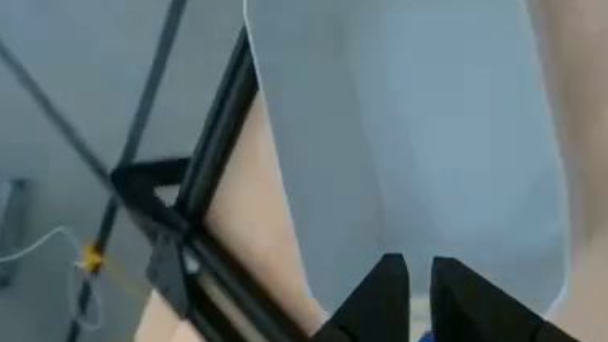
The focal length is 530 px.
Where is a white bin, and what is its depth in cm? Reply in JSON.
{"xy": [389, 23], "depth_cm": 31.3}
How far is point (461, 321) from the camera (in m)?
0.080
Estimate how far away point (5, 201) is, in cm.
253.7
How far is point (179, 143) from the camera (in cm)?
175.2
